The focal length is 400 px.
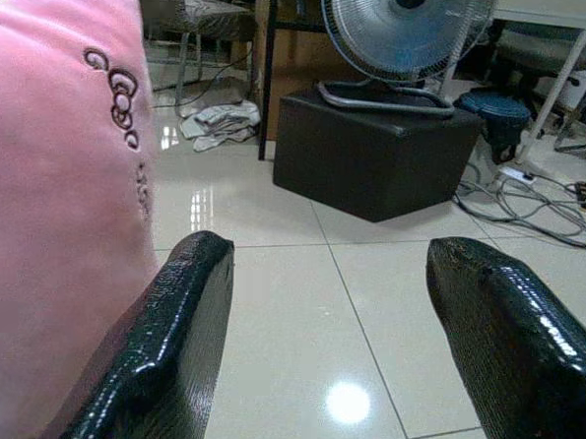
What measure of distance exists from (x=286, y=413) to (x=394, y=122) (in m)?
0.733

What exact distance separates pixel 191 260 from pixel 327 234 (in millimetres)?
1038

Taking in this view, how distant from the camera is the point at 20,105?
19.2cm

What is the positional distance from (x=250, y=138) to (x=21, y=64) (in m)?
1.365

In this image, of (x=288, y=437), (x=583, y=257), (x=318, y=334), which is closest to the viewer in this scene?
(x=288, y=437)

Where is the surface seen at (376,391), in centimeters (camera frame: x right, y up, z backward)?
(16.1, -33.1, -76.7)

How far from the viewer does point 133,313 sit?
65 mm

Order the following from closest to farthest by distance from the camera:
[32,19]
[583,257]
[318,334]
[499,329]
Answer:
[499,329], [32,19], [318,334], [583,257]

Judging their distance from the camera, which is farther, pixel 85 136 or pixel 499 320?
pixel 85 136

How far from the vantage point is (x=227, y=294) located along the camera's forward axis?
0.095 meters

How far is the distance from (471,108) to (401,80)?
304 millimetres

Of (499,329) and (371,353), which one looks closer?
(499,329)

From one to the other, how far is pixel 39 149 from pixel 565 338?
229mm

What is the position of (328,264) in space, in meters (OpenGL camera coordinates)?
(0.090, -0.114, -1.016)

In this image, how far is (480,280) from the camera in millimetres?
74

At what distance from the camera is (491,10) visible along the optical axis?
98.9 centimetres

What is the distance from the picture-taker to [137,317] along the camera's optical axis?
6.3cm

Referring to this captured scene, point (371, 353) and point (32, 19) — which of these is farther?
point (371, 353)

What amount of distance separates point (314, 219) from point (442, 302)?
1.071m

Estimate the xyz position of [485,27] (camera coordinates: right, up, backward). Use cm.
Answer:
(49.2, 49.3, -101.1)

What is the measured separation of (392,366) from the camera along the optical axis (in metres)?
0.811

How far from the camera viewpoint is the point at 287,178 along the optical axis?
1.260m

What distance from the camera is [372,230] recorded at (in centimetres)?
114.6
